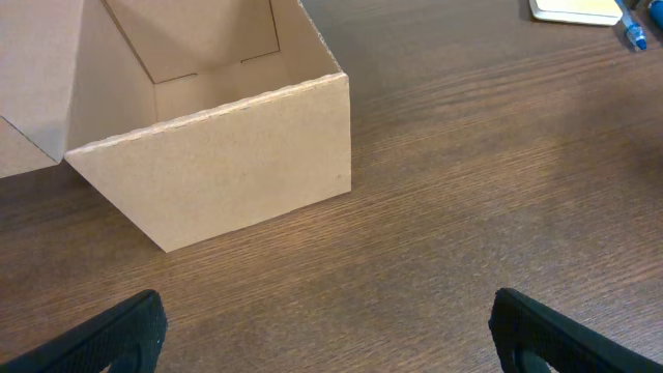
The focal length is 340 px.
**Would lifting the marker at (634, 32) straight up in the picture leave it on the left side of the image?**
no

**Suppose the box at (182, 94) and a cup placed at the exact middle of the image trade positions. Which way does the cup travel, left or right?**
left

